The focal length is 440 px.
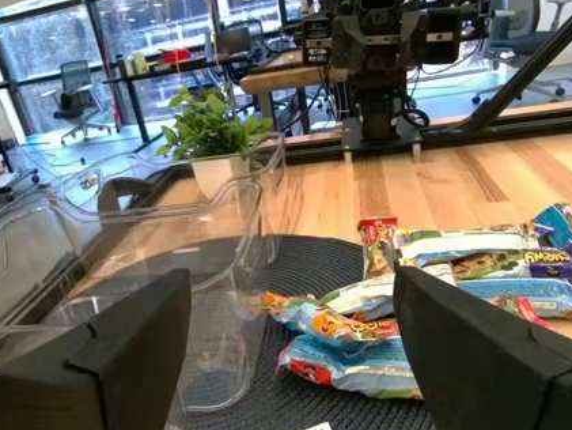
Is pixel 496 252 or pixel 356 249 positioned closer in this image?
pixel 496 252

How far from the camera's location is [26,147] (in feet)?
15.155

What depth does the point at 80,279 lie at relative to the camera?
49.5 centimetres

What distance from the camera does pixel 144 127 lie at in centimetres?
449.2

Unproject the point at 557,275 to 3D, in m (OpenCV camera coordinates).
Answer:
(0.210, 0.047, 0.355)

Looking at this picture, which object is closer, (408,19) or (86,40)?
(408,19)

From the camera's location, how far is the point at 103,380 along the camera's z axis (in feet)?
0.193

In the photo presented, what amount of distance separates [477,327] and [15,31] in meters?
5.730

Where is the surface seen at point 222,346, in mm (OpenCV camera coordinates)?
(-46, 93, 310)

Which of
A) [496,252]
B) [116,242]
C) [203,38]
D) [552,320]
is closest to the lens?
[552,320]

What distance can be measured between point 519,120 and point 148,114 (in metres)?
4.489

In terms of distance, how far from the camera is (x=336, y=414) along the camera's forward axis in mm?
282

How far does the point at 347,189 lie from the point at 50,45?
5.091 m

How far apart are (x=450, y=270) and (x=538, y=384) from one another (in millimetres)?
315

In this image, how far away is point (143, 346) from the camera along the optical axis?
0.073m

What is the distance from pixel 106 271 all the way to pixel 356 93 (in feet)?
1.528

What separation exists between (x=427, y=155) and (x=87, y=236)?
0.511m

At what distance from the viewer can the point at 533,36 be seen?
10.802ft

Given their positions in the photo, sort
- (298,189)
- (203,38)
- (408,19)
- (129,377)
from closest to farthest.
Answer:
(129,377) → (408,19) → (298,189) → (203,38)

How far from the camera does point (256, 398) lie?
0.989ft

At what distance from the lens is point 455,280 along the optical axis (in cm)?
34.8

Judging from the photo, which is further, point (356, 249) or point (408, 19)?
point (408, 19)

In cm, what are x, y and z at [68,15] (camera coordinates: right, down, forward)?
(-230.3, -210.7, 446.2)
